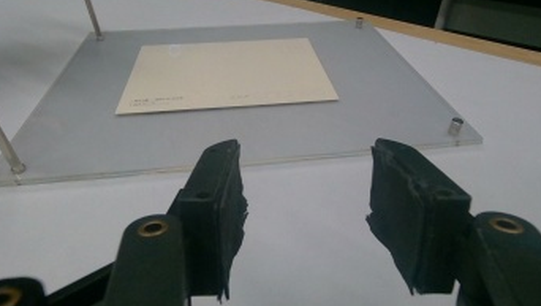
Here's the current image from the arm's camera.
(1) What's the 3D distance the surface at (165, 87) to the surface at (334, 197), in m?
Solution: 0.19m
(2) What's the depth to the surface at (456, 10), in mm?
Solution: 1526mm
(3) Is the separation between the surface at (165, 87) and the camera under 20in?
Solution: yes
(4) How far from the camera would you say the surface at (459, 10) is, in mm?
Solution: 1519mm
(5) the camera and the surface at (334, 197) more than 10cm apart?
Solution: yes
